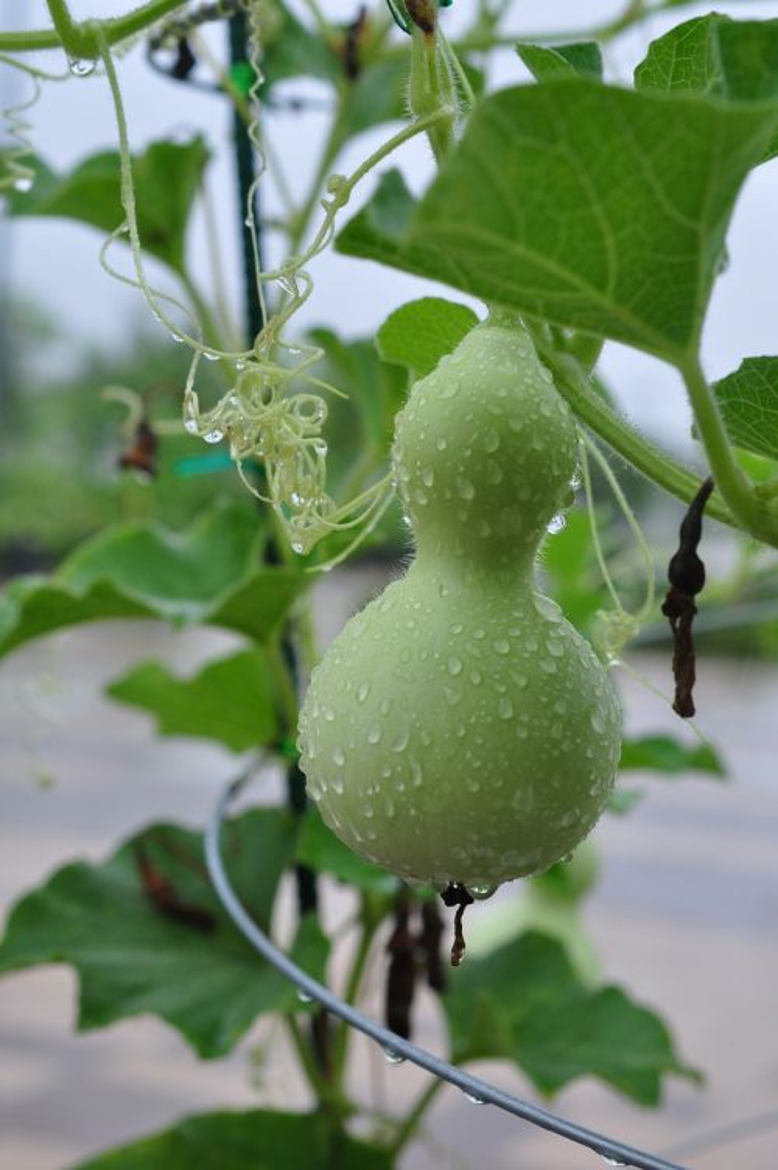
Given 1000 mm, is the hairy stem at (724,456) nearer the camera than that?
[A] Yes
[B] No
Answer:
[A]
How far away does pixel (528,794) sit from the point where this was shot?
[A] 468 mm
[B] 258 mm
[C] 849 mm
[D] 142 mm
Answer:
[A]
Estimate the distance from the camera to the green gourd at (467,648).
[A] 476 mm
[B] 1325 mm
[C] 942 mm
[D] 669 mm
Answer:
[A]
The green vine stem at (627,436) is how far from the camera?
[A] 505 mm
[B] 991 mm
Answer:
[A]
Camera-to-pixel (346,746) range?
[A] 1334 mm
[B] 670 mm
[C] 945 mm
[D] 475 mm
Answer:
[D]
